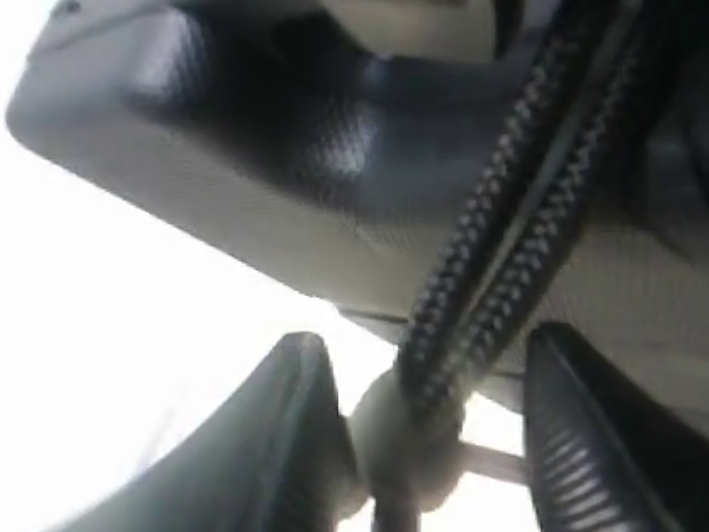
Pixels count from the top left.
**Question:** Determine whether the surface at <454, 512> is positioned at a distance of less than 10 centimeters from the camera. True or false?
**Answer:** False

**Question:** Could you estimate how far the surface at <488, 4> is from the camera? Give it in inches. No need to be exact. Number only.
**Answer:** 3

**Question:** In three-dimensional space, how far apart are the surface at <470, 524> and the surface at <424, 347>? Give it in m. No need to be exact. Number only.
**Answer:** 0.23

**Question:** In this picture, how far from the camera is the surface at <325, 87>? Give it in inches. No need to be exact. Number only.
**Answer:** 6

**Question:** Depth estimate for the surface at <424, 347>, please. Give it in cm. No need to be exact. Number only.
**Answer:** 11

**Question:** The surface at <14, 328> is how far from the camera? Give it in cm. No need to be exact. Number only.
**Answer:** 43

